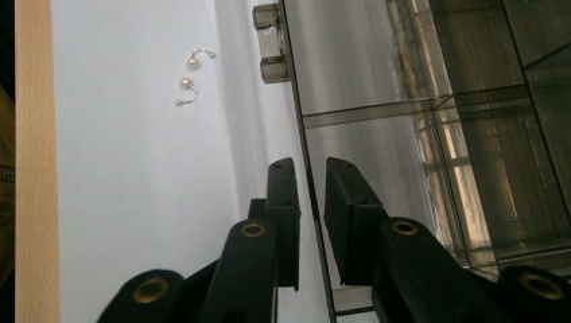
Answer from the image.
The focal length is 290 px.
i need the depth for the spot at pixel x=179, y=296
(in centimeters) 5.4 centimeters.
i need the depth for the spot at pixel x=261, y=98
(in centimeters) 16.9 centimeters.
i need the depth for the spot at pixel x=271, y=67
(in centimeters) 12.2 centimeters.
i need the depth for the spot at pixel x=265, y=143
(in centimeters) 16.5 centimeters.
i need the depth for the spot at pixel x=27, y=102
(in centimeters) 17.6 centimeters.
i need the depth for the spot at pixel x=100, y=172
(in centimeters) 15.5 centimeters.
